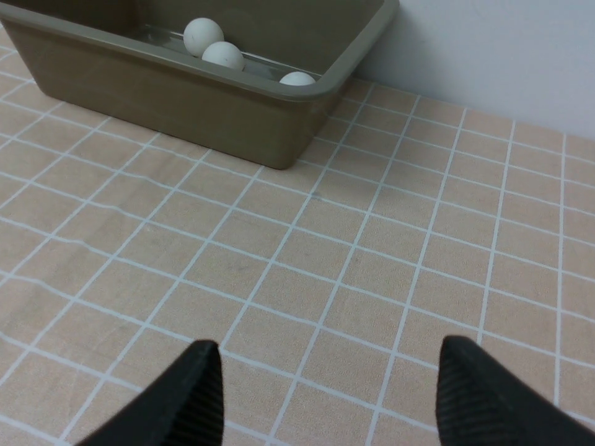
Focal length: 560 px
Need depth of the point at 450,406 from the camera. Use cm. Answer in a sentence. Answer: Relative to the camera, the point at 450,406 sits at a depth of 10.6 cm.
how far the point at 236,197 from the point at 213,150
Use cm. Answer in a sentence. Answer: Between the point at 236,197 and the point at 213,150, the distance is 6.3 cm.
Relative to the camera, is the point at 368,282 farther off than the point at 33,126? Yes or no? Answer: no
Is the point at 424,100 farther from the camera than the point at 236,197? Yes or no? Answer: yes
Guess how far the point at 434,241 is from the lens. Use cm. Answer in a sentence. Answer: The estimated depth of the point at 434,241 from the camera is 41.5 cm.
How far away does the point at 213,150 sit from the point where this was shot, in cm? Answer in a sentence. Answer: The point at 213,150 lies at roughly 47.3 cm from the camera.
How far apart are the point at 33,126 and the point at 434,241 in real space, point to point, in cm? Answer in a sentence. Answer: The distance separating the point at 33,126 and the point at 434,241 is roughly 33.8 cm.
